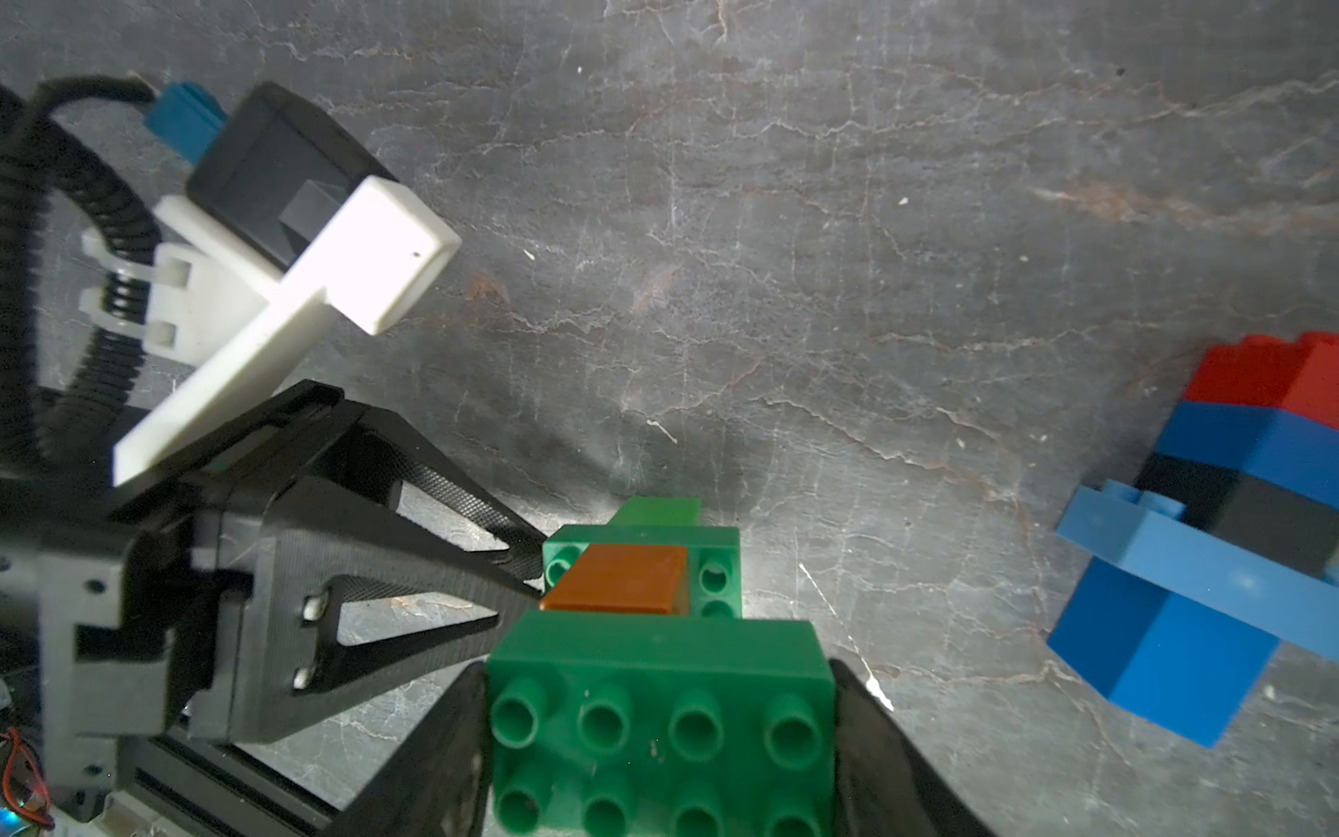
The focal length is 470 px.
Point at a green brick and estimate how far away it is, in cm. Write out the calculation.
Location: (662, 722)
Edge pixels: (491, 724), (833, 724)
Apparent size = 833 - 491 = 342 px
True size: about 6.0 cm
Distance from the camera = focal length * true size / apparent size = 470 * 6.0 / 342 = 8.2 cm
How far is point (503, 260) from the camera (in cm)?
20.5
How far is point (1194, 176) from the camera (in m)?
0.159
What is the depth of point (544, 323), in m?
0.204
